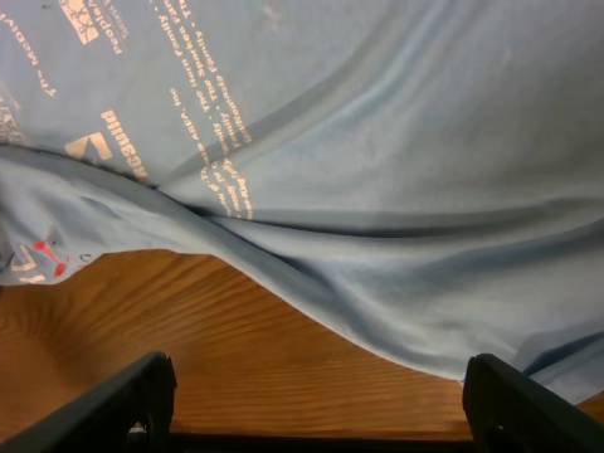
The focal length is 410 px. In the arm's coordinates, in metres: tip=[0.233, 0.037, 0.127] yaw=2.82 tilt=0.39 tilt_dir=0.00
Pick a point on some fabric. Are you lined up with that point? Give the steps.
Fabric: pixel (441, 161)
Where the gripper would land: (419, 160)
Error right in the image ≈ 0.010 m
Error up in the image ≈ 0.001 m
Image right, in the arm's axes = (cos(yaw), sin(yaw)) = (cos(2.82), sin(2.82)) = (-0.949, 0.316)
Image up, in the arm's axes = (-sin(yaw), cos(yaw)) = (-0.316, -0.949)
Move = error right × image right + error up × image up = 0.010 × (-0.949, 0.316) + 0.001 × (-0.316, -0.949) = (-0.010, 0.002) m
Goal = tip + move = (0.233, 0.037) + (-0.010, 0.002) = (0.223, 0.039) m
Distance to move = √((-0.010)² + 0.002²) = 0.010 m
Lined up (within 0.02 m)? 0.010 < 0.02, so yes
